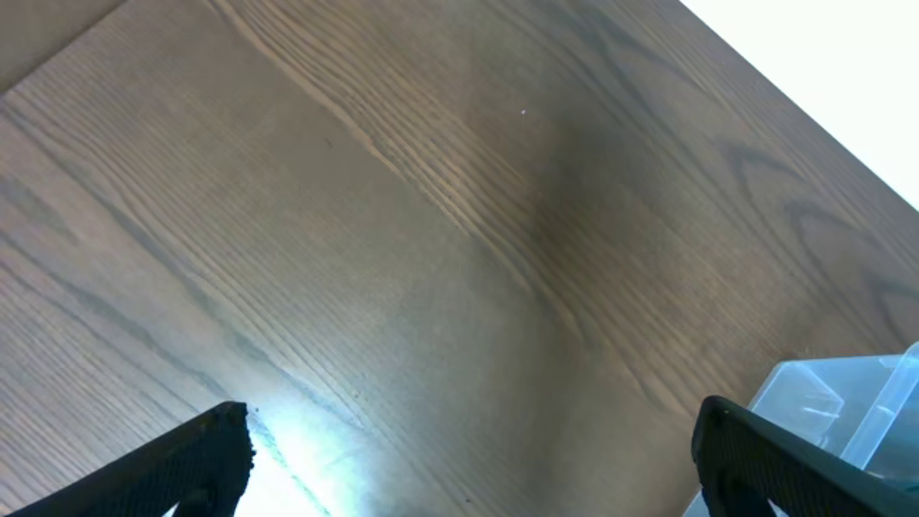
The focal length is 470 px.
Horizontally, the container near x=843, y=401 is offset from the gripper to the right.
Projected onto the approach axis, the distance from the fingertips to the container comes to 20.6 centimeters.
